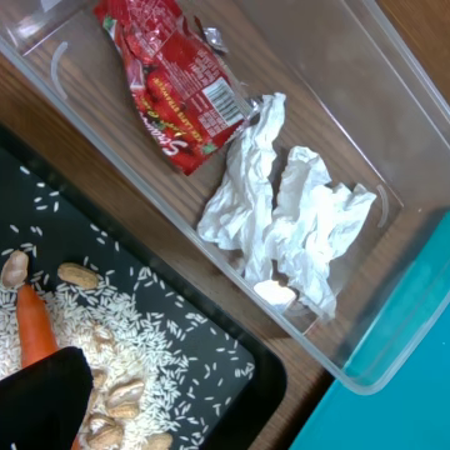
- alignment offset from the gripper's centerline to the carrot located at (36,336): left 149 millimetres and down 95 millimetres
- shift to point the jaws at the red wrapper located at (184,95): left 69 millimetres and up 30 millimetres
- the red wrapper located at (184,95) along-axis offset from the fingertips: 221 millimetres
